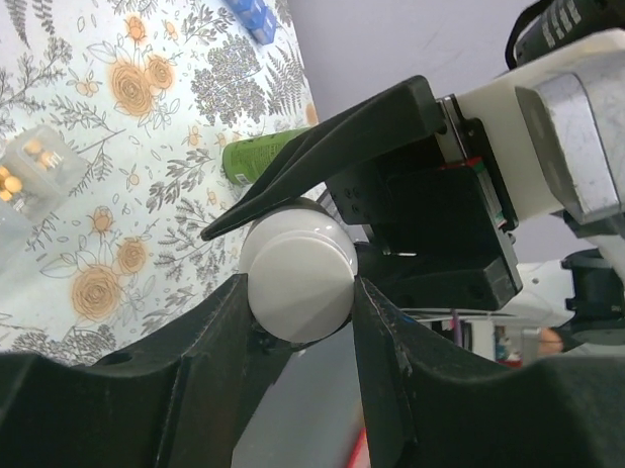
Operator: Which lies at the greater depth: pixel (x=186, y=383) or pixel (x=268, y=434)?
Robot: Pixel (x=268, y=434) lies farther out.
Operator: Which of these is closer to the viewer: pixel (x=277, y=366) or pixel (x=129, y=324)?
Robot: Pixel (x=129, y=324).
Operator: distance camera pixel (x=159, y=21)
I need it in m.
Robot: The camera is 0.364m from pixel (x=159, y=21).
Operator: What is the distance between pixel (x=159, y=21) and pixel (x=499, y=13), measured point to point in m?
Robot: Estimated: 0.460m.
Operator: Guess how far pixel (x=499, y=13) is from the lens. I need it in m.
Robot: That's 0.555m.
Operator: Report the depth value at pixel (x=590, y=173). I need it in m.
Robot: The depth is 0.106m.
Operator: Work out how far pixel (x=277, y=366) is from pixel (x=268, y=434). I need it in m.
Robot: They're about 0.081m apart.
